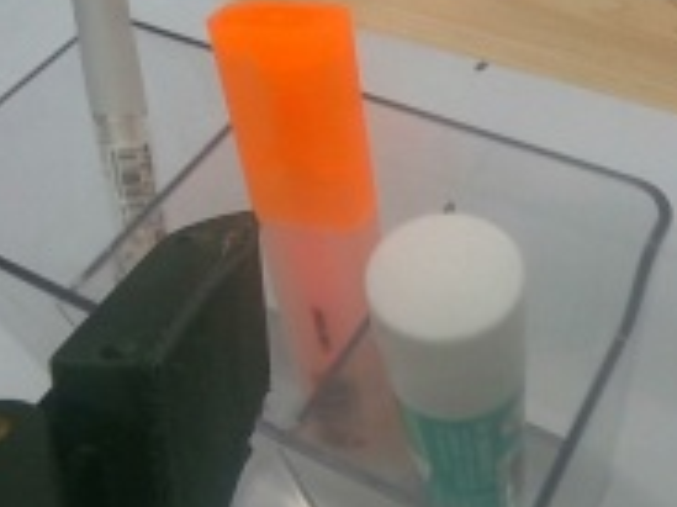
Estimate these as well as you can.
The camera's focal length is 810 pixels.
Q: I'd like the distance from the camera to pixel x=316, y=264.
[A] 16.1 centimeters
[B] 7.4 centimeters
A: A
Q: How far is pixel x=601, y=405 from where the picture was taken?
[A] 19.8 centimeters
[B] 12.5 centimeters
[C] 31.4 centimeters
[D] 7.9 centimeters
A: B
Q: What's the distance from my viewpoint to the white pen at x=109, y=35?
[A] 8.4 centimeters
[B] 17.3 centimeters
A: B
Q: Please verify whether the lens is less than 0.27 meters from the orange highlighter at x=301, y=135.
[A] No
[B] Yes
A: B
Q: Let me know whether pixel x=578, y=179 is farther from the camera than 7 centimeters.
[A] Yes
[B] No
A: A
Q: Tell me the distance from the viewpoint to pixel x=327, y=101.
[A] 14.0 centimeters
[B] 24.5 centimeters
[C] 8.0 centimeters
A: A
